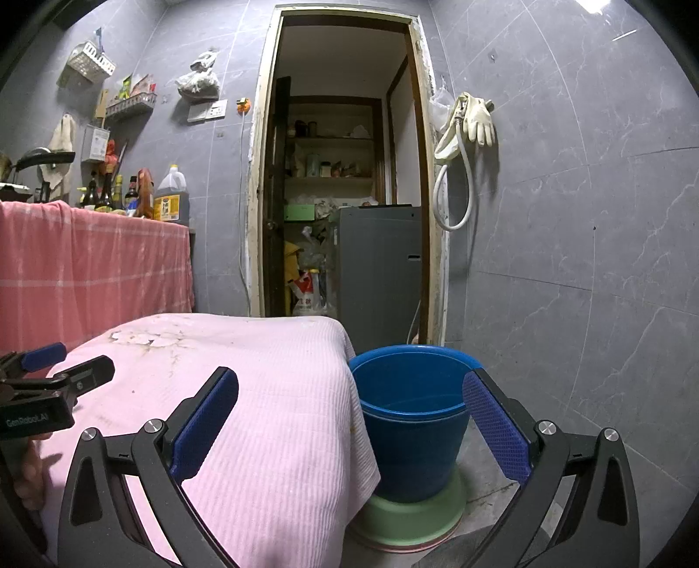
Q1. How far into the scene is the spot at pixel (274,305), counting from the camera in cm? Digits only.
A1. 178.2

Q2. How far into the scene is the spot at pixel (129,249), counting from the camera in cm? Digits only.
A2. 47.3

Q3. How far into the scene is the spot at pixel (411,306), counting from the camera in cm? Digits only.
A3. 141.7

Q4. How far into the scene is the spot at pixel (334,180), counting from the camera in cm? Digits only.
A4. 215.8

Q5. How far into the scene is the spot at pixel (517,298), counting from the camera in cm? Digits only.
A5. 71.2

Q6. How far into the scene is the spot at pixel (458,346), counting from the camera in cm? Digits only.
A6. 106.2

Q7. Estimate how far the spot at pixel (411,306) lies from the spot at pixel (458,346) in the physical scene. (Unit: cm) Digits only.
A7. 40.8

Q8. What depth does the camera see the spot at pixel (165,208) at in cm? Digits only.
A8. 76.5

